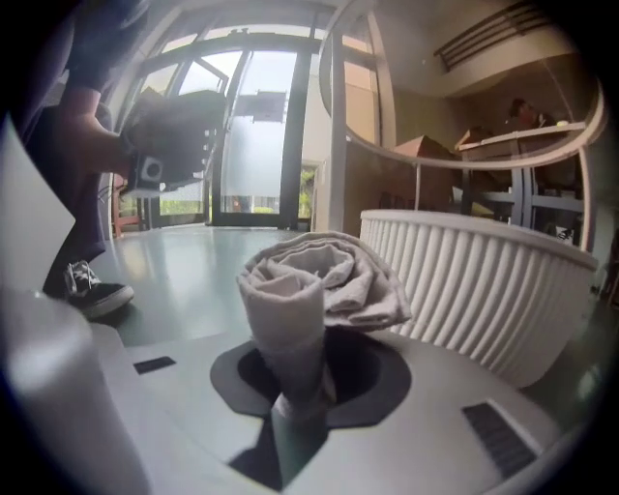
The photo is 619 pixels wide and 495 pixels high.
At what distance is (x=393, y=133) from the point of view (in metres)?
1.200

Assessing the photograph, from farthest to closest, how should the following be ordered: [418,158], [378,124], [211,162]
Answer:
[378,124]
[211,162]
[418,158]

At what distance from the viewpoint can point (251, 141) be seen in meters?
1.221

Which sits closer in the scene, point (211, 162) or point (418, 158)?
point (418, 158)

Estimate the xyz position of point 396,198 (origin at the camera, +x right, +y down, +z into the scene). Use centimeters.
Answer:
(36.2, -21.1, 55.9)

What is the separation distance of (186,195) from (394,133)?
89.10 inches

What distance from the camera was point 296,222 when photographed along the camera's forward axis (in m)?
1.462

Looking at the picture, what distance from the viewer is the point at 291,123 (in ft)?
3.972

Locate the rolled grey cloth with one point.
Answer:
(314, 285)

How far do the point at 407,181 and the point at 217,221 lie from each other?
1.594 meters

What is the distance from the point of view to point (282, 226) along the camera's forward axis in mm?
1453

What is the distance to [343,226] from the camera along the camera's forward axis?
53.6cm

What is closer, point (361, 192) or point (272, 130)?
point (361, 192)

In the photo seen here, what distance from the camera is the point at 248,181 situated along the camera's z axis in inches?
51.62

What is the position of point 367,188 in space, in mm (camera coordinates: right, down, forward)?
(215, -232, 523)

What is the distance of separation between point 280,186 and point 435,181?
124.5 cm

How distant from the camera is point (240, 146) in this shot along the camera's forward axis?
47.59 inches

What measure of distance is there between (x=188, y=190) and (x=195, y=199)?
0.135m
